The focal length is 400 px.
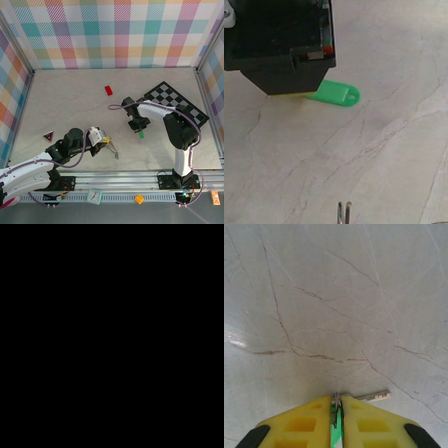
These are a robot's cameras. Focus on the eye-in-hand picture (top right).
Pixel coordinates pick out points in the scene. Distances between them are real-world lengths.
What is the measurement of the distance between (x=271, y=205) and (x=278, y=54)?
10.3cm

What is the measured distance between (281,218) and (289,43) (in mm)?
113

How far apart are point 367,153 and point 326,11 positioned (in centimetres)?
10.8

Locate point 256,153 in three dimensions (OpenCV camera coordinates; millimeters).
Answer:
(-58, 30, 291)

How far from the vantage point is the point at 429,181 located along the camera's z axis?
0.888ft

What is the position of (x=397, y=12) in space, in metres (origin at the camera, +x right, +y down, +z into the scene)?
(0.063, -0.102, 0.402)

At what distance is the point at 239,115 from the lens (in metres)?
0.32

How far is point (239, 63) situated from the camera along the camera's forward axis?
0.23 metres

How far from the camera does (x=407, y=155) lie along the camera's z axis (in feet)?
0.94

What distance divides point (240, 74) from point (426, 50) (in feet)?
0.55

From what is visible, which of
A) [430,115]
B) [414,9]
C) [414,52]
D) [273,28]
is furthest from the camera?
[414,9]

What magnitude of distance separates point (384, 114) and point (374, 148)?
3.5cm

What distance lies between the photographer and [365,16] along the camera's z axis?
0.40m

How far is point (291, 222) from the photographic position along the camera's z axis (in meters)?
0.26

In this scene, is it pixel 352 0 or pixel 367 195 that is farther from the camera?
pixel 352 0

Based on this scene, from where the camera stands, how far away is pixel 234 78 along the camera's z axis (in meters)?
0.34

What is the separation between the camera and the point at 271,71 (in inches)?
9.25

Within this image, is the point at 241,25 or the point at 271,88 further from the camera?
the point at 271,88

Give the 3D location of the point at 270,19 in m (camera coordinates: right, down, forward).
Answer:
(-0.038, -0.054, 0.229)

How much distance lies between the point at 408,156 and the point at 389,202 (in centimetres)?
4.0

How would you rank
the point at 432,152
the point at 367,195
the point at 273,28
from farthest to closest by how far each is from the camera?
the point at 432,152 → the point at 367,195 → the point at 273,28

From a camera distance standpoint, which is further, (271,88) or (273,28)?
(271,88)

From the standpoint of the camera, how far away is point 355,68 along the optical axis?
1.144 ft
